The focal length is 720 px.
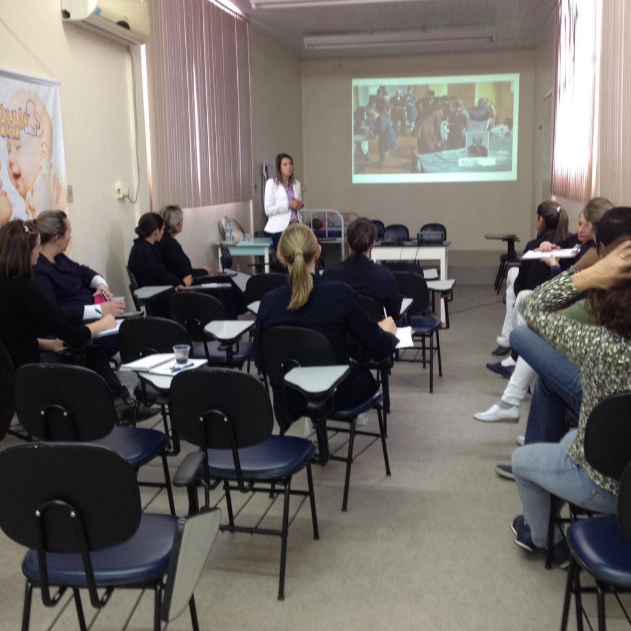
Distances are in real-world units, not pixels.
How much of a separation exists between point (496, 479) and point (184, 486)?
1844 millimetres

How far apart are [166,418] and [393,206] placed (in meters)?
8.24

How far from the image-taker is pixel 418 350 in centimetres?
583

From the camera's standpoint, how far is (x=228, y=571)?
8.32 feet

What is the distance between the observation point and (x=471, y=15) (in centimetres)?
847

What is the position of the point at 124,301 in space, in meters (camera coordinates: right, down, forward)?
(-1.12, -0.08, 4.16)

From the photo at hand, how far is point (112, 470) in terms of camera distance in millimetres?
1575

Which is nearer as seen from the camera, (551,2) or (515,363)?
(515,363)

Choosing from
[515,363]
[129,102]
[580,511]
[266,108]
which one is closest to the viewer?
[580,511]

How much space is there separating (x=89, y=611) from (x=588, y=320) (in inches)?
72.3

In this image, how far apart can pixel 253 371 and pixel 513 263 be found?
13.9 ft

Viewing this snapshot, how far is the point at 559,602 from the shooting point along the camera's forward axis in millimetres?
2302

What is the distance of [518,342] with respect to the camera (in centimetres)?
283

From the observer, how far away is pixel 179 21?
6.53 meters

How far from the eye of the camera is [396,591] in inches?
94.3

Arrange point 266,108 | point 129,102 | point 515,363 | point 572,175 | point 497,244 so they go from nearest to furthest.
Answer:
point 515,363 < point 129,102 < point 572,175 < point 266,108 < point 497,244

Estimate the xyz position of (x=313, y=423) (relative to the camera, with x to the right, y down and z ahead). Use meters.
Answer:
(-0.01, 0.44, 2.96)

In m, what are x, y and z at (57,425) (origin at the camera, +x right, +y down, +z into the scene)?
(-0.87, 0.37, 2.41)

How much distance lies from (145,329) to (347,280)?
1.15 meters

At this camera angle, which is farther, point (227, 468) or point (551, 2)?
point (551, 2)

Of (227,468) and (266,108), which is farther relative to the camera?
(266,108)

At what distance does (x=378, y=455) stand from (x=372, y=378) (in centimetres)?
64

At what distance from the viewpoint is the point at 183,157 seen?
6.71 metres
